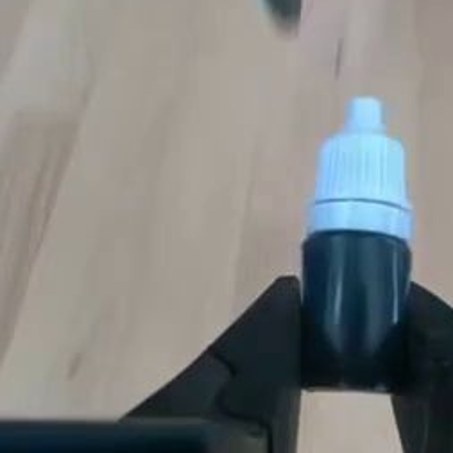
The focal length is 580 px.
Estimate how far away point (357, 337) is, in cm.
9.0
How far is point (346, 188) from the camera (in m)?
0.10
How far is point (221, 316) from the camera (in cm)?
27.0
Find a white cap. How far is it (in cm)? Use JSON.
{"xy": [360, 201], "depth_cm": 9.9}
